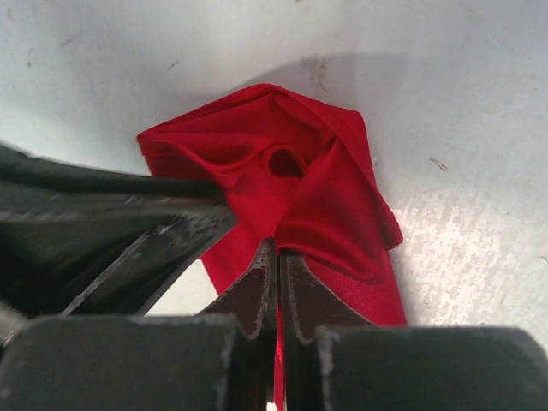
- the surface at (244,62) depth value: 14.5 cm
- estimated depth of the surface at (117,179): 15.3 cm
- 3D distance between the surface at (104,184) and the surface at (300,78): 8.7 cm
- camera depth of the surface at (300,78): 13.9 cm
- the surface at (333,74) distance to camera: 13.3 cm
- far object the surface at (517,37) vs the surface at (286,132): the surface at (286,132)
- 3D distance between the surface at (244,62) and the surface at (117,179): 7.0 cm
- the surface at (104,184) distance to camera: 14.8 cm
